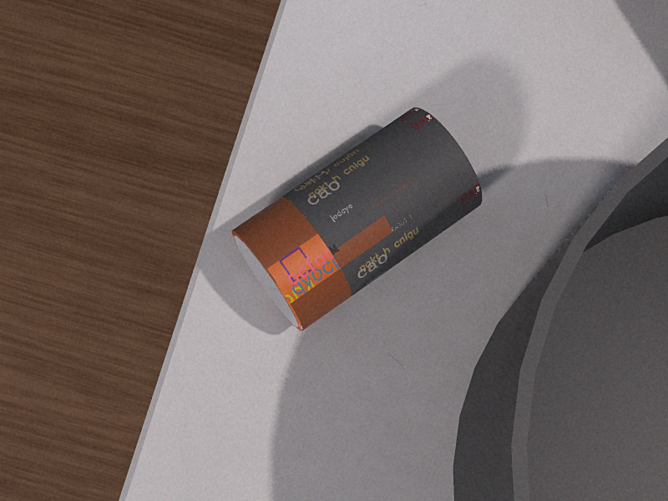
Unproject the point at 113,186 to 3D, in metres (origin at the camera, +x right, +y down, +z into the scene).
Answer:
(-0.234, -0.068, 1.187)

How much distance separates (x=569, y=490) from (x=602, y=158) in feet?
0.319

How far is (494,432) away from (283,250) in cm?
7.7

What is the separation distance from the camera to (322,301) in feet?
0.959

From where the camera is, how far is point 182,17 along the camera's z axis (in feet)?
4.049

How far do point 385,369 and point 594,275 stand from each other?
65 mm

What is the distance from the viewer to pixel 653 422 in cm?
30.9

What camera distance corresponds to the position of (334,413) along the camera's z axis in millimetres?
310

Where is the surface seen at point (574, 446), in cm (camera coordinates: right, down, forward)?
(6.6, 5.4, 30.7)

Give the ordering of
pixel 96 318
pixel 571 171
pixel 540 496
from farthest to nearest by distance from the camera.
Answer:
pixel 96 318, pixel 571 171, pixel 540 496

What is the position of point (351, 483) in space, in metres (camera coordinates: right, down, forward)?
(0.005, 0.064, 0.306)

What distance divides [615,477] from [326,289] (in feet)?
0.312

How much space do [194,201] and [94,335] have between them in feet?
0.570

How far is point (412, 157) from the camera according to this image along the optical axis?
11.56 inches

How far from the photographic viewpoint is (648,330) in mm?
315

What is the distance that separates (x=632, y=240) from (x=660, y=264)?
10 millimetres

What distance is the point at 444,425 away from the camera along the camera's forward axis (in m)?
0.311

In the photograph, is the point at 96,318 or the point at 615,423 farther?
the point at 96,318

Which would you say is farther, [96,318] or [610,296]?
[96,318]

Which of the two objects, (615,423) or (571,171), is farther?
(571,171)

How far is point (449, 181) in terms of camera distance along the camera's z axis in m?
0.295

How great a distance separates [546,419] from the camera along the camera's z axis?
308 millimetres

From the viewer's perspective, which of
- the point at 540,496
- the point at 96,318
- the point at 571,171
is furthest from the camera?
the point at 96,318
